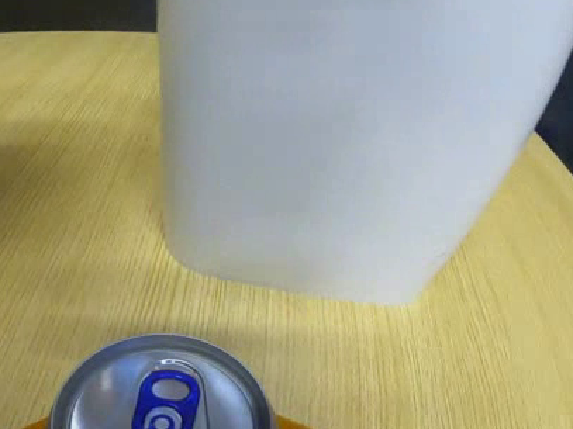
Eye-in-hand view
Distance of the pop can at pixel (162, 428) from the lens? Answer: 102 millimetres
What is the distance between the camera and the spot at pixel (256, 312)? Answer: 253 millimetres
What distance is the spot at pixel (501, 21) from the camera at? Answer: 151 millimetres
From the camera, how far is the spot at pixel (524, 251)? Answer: 351 millimetres
